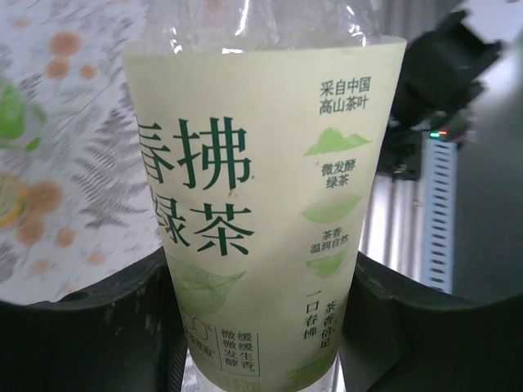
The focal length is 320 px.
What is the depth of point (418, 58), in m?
0.328
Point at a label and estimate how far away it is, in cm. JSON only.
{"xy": [13, 191], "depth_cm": 33.1}
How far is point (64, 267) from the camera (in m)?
0.354
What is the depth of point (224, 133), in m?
0.055
